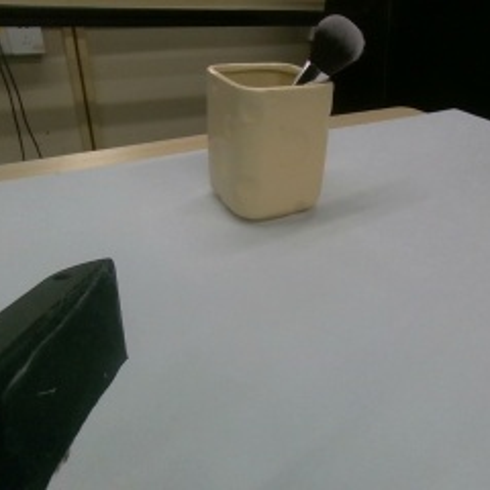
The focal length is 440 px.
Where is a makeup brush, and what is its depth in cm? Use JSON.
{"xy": [337, 41], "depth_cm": 31.1}
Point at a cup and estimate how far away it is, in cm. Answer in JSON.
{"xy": [268, 115], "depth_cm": 31.4}
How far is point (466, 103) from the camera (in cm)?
130.4
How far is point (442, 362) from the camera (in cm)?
25.0
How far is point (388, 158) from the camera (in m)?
0.515
